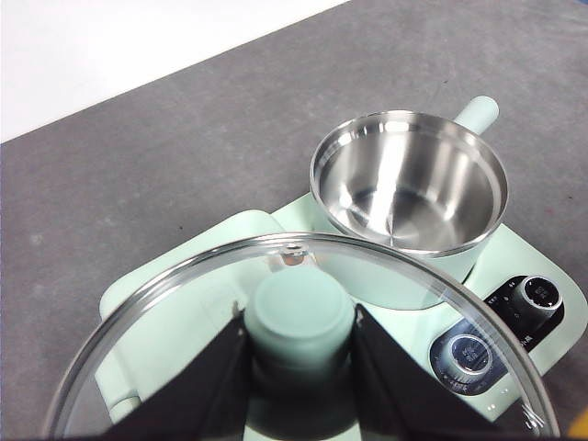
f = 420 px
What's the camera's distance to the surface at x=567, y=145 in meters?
0.549
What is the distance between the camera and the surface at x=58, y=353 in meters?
0.399
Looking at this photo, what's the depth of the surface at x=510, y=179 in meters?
0.517
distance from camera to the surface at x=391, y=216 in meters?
0.399
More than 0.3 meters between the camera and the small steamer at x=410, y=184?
Yes.
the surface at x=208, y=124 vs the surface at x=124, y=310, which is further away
surface at x=208, y=124
